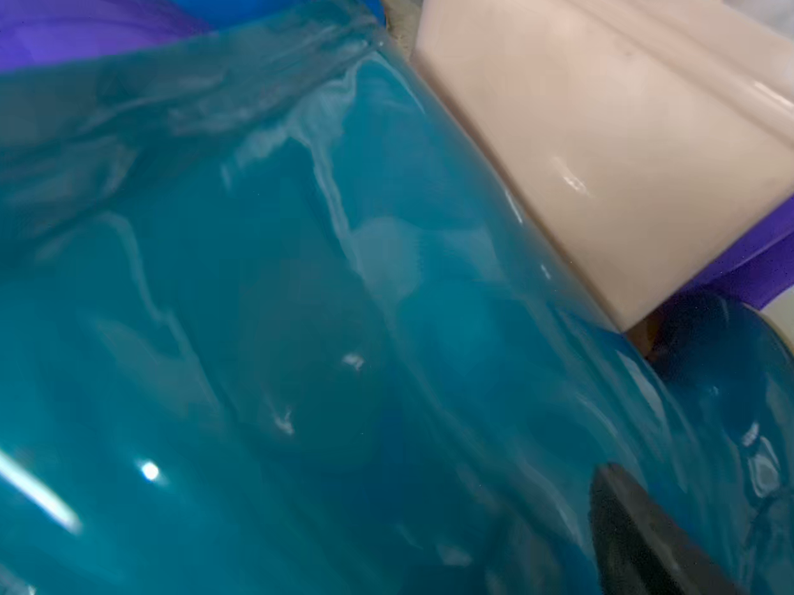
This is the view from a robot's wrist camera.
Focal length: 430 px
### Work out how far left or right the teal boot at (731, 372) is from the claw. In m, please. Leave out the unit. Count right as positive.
+0.139

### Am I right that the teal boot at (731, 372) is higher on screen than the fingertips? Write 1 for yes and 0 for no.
1

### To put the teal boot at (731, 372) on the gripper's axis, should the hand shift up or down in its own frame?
down

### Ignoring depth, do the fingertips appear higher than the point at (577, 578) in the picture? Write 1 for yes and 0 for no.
1

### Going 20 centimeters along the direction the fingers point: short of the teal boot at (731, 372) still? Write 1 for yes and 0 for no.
0

